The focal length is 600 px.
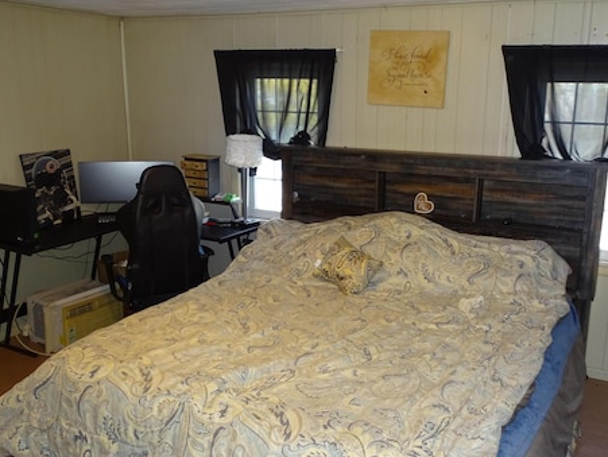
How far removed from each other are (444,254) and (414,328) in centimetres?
73

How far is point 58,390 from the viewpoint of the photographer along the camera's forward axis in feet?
7.94

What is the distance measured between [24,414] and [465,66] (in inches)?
123

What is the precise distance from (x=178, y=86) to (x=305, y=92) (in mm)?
1234

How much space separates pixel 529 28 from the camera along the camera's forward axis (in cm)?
359

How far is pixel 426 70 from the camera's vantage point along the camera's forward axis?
12.9ft

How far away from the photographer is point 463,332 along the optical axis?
2760mm

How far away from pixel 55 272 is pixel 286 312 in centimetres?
257

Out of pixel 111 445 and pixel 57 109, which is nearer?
pixel 111 445

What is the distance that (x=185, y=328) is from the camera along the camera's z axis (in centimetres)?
280

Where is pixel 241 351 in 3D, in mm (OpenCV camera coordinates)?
(-260, 521, 2563)

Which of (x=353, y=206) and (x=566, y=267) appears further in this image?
(x=353, y=206)

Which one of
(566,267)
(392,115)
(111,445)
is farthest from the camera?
(392,115)

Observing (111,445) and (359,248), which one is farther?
(359,248)

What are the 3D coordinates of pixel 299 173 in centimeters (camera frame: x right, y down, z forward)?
(-2, -40, 437)

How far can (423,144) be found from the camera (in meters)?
4.07

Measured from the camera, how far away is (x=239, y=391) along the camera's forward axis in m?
2.21

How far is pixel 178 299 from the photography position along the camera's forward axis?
10.6ft

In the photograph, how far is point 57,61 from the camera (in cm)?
472

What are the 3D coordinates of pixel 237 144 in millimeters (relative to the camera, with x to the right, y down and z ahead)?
(-478, -611, 4442)

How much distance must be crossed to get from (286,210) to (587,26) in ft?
7.59

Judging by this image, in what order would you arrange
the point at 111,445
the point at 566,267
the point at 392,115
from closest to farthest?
1. the point at 111,445
2. the point at 566,267
3. the point at 392,115

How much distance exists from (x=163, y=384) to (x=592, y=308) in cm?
279
